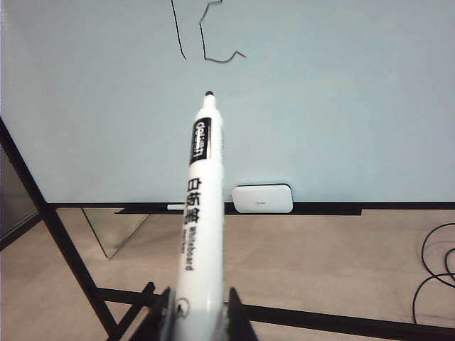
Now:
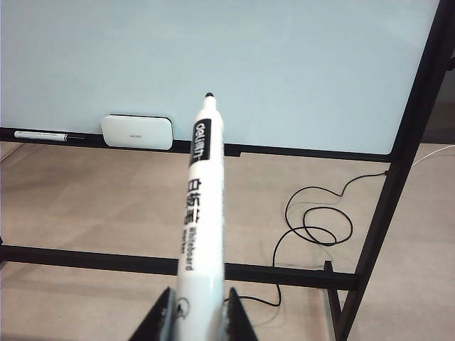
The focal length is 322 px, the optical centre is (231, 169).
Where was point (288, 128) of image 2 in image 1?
[410, 183]
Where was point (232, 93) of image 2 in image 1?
[345, 156]
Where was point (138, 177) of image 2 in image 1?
[260, 223]
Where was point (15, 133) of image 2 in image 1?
[168, 206]
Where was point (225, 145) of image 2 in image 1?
[344, 203]
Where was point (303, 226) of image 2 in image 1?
[447, 272]
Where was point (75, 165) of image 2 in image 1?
hidden
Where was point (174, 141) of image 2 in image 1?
[294, 203]
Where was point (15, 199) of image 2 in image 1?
[161, 248]
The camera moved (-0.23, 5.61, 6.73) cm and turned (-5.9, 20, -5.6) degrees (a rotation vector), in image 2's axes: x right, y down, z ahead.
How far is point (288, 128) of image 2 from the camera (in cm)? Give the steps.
In image 1: (410, 183)
Lens distortion: small
Without the rotation = (410, 183) rotated by (5.9, -20, 5.6) degrees = (282, 160)
Disparity in y = 160 - 128 = 32 px
Pixels from centre = 160 - 169 = -9 px
Depth = (focal length * move down - pixels from centre * move ahead) / disparity = (322 * 5.61 - (-9) * 6.73) / 32 = (1806.42 - (-60.57)) / 32 = 1866.99 / 32 = 58.3 cm
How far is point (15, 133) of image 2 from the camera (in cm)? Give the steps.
In image 1: (168, 206)
Lens distortion: small
Without the rotation = (168, 206) rotated by (5.9, -20, 5.6) degrees = (36, 162)
Disparity in y = 162 - 133 = 29 px
Pixels from centre = 162 - 169 = -7 px
Depth = (focal length * move down - pixels from centre * move ahead) / disparity = (322 * 5.61 - (-7) * 6.73) / 29 = (1806.42 - (-47.11)) / 29 = 1853.53 / 29 = 63.9 cm
